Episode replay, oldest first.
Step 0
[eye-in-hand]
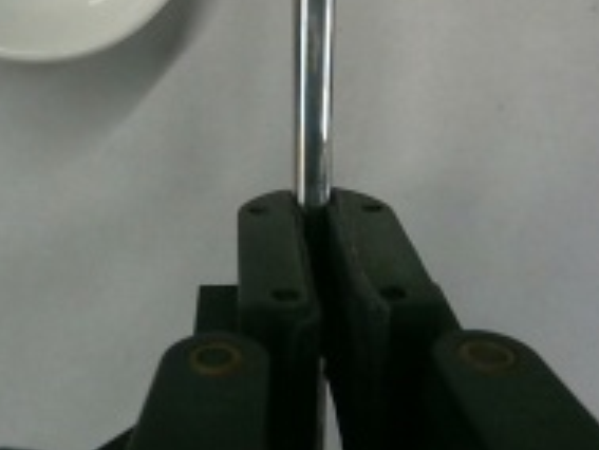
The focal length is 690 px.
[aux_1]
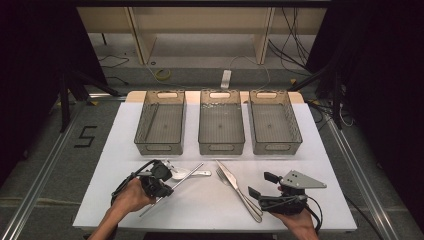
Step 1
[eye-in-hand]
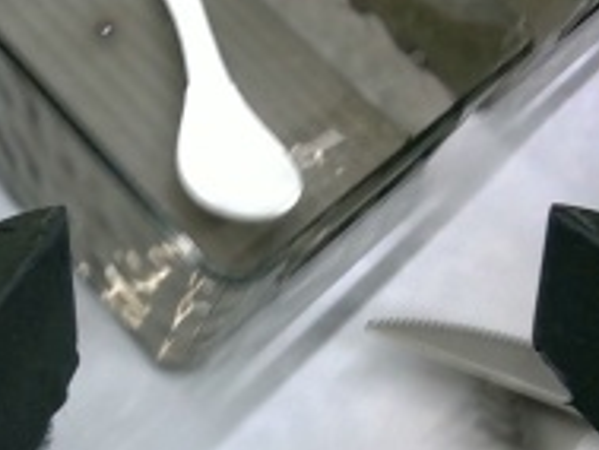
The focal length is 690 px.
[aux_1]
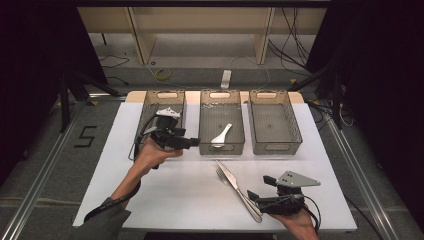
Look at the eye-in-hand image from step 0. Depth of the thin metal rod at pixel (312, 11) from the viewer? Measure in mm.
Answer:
86
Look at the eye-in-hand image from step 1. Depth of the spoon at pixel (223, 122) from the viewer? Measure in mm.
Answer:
257
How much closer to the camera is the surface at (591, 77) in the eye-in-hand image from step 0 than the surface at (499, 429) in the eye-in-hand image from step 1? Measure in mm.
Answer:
118
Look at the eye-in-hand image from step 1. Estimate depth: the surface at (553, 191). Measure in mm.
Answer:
315
